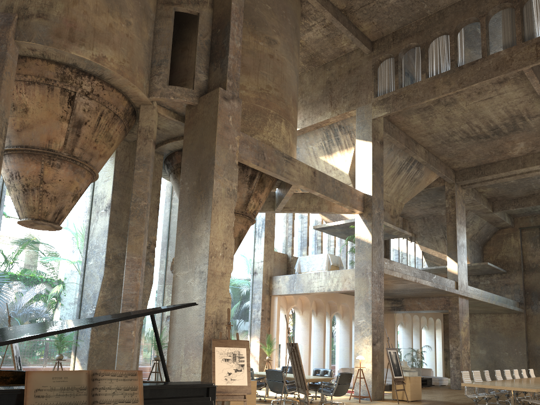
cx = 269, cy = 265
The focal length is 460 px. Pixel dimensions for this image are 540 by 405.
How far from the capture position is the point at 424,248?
88.8ft

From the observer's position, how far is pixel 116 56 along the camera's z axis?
8.64 m

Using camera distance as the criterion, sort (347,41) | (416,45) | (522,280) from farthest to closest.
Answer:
(522,280) → (347,41) → (416,45)

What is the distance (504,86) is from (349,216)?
667cm

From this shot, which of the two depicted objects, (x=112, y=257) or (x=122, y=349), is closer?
(x=122, y=349)

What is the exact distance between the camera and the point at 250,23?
1186cm

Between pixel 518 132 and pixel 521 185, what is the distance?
240 inches

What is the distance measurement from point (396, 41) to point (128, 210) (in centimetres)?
1005

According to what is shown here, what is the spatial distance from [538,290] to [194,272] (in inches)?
935

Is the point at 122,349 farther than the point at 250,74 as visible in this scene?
No

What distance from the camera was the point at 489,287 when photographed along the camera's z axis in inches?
1079

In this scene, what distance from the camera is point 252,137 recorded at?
1107 centimetres

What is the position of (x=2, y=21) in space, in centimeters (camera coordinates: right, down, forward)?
(-448, -408, 775)

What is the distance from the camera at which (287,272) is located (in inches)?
722

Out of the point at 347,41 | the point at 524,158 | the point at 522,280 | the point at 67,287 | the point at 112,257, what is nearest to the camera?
the point at 112,257

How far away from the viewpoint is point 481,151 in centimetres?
1834

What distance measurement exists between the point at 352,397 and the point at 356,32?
1144 centimetres

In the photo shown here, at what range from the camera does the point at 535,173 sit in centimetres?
1888

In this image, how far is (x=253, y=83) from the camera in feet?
38.2

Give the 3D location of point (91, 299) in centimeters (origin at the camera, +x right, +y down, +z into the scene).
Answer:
(-425, 81, 1103)

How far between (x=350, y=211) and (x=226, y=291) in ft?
23.0

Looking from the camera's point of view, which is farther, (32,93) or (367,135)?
(367,135)

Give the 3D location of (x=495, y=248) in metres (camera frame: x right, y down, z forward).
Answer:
(13.41, -1.01, 27.50)
